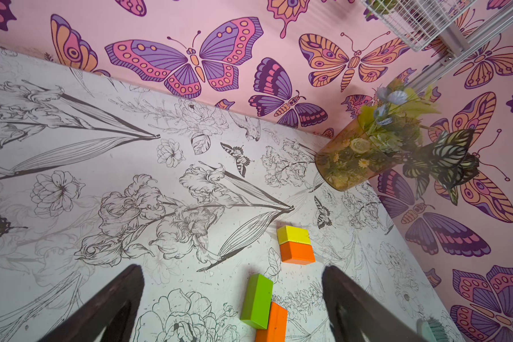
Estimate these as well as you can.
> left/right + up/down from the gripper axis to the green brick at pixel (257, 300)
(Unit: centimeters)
The gripper should go 3.4 cm right and 20.3 cm down.
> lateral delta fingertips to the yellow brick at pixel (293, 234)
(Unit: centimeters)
Estimate: 11.9 cm right.
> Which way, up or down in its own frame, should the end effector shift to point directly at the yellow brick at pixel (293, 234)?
Shift down.
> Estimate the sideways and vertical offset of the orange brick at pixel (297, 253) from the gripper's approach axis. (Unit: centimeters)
Move 11.9 cm right and 21.0 cm down.
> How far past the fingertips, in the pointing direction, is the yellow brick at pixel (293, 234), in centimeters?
22.2 cm in the pointing direction.
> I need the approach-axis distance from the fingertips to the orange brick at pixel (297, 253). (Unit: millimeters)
192 mm from the fingertips.
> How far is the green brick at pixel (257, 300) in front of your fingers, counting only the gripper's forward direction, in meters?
0.108 m more.
